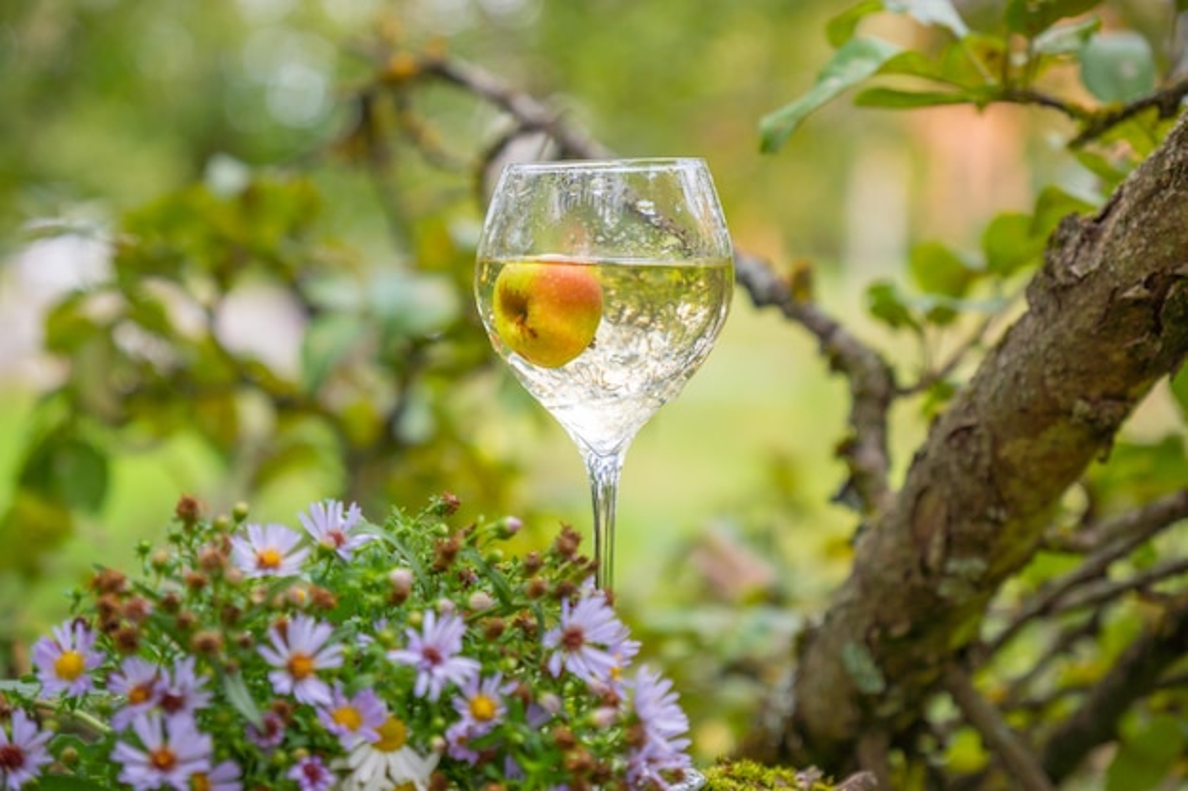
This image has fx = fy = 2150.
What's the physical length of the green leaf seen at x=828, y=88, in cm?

approximately 7.3 centimeters

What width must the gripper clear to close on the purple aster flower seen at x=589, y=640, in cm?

approximately 3.4 centimeters

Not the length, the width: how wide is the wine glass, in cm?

approximately 10.0 centimeters

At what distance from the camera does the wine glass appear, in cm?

approximately 83.5 centimeters

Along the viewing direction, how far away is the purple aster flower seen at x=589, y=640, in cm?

approximately 73.5 centimeters

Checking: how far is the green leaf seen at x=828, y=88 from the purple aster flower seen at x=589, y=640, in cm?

approximately 36.0 centimeters

